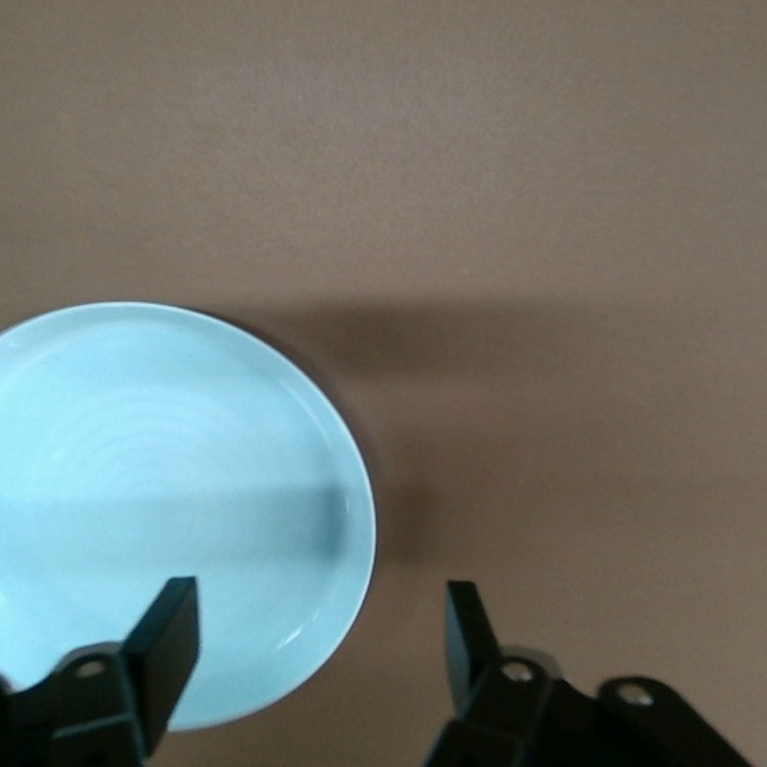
Query: In image space from the wrist cam, does the gripper go up or down toward the plate at pixel 115,448?
A) up B) down
Result: A
Query: Does aligning the hand with the plate at pixel 115,448 involve moving right?
A) No B) Yes
Result: A
Query: I'd like the distance from the camera to the plate at pixel 115,448.
A) 46.4 centimeters B) 24.2 centimeters
Result: B
